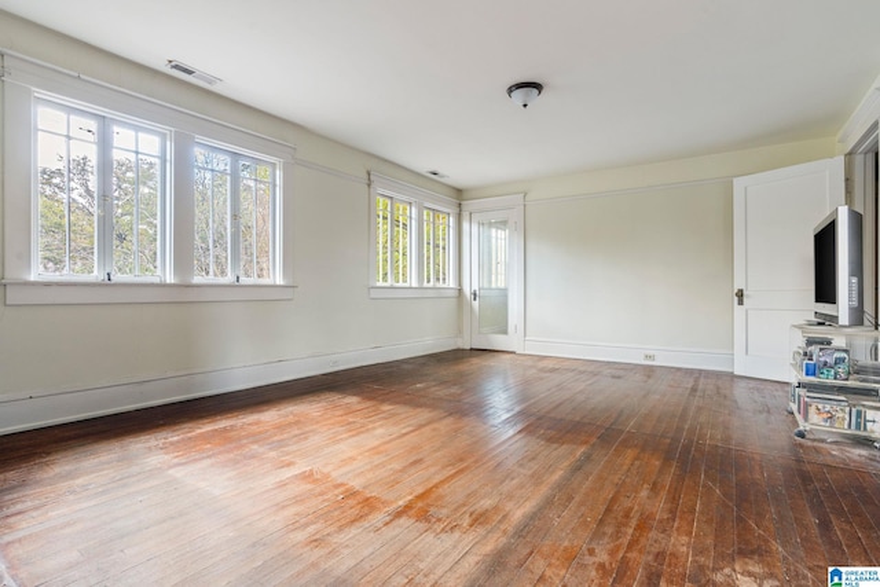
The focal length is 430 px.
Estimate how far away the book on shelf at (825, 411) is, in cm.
288.5
